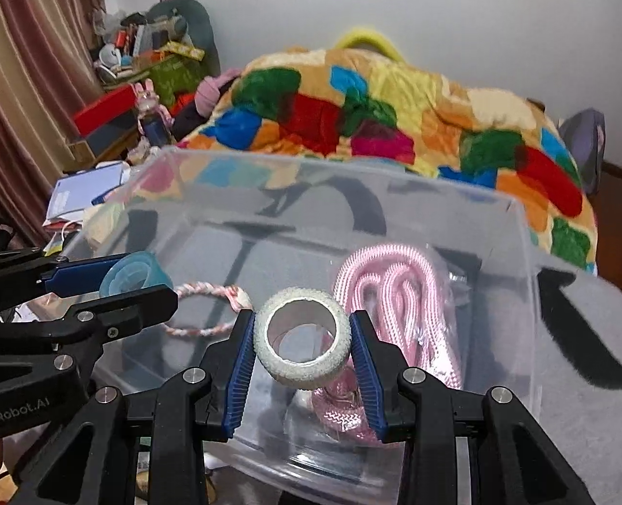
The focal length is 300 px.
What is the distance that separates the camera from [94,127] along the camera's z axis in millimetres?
841

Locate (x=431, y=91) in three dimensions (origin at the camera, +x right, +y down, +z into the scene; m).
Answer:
(0.293, -0.385, 0.600)

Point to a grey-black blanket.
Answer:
(604, 339)

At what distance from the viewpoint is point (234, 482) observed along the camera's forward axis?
0.12 meters

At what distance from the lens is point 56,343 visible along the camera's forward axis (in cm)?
7.0

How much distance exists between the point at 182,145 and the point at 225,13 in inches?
51.16

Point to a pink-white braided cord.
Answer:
[205, 306]

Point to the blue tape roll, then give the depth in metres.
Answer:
[135, 275], 0.142 metres

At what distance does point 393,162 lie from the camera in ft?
1.77

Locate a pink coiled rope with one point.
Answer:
(398, 297)

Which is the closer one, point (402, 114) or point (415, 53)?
point (402, 114)

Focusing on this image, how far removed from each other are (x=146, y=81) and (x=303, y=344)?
1176mm

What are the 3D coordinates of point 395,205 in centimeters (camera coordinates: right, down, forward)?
(5.1, -2.8, 17.2)

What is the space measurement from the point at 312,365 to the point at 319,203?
0.12m

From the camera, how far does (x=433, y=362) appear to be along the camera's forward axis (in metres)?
0.14

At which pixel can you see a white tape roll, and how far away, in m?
(304, 343), 0.175 m

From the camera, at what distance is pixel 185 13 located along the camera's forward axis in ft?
3.81

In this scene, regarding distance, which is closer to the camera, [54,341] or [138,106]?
[54,341]

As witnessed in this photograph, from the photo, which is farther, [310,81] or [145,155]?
[145,155]

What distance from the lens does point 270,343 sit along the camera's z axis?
0.11 meters

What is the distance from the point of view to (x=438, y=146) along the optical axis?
23.14 inches

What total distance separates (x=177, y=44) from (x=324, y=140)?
1308mm
